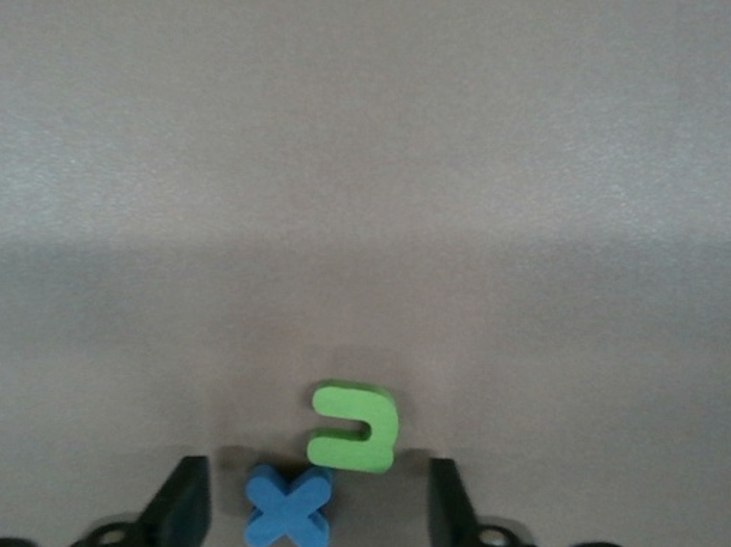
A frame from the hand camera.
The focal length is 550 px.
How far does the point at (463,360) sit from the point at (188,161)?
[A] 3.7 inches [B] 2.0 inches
A
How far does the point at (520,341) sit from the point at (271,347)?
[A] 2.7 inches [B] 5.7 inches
A
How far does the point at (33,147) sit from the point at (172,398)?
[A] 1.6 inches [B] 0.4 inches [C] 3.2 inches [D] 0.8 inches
C
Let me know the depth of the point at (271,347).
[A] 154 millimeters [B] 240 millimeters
A
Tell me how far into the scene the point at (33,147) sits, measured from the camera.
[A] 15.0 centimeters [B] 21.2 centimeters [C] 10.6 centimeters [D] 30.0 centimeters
A
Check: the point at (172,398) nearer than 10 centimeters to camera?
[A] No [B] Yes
A
